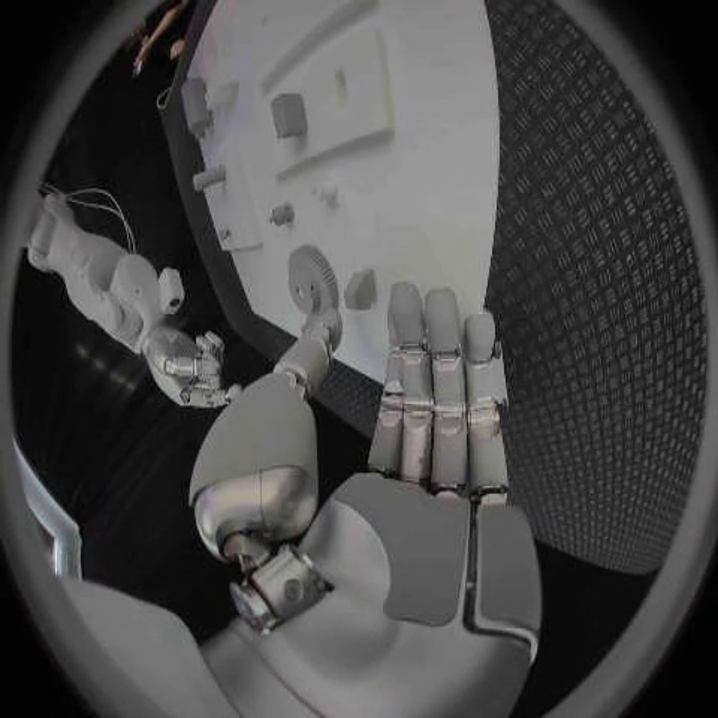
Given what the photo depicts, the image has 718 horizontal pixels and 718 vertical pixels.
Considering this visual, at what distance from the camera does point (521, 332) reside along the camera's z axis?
9.3 centimetres

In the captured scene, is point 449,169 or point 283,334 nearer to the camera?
point 449,169

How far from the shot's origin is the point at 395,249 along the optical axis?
0.375 feet

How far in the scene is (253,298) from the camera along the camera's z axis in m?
0.318

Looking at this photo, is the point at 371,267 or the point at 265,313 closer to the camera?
the point at 371,267

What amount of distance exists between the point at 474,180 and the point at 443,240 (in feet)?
0.098

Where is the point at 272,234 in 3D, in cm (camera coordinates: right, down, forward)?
(-9.2, -10.3, 18.4)

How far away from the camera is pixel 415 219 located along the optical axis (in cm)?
9.7

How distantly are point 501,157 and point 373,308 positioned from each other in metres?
0.114

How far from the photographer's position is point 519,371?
0.338 ft

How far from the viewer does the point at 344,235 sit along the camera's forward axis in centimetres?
13.2

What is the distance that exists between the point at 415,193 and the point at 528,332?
0.283 feet

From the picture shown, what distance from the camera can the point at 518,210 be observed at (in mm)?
66

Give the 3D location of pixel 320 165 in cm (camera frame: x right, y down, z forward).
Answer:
(-2.7, -10.4, 11.1)

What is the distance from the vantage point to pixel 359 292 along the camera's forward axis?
0.417 feet

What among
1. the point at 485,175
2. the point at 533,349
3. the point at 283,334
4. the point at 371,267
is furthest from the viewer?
the point at 283,334

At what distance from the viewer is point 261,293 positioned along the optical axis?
28.6 cm

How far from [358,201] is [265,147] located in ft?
0.339

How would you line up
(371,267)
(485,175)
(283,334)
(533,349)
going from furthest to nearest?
(283,334)
(371,267)
(533,349)
(485,175)

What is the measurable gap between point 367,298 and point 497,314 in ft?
0.275

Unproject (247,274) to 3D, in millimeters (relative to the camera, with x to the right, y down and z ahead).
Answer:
(-184, -108, 285)

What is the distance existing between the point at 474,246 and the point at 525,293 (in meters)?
0.034
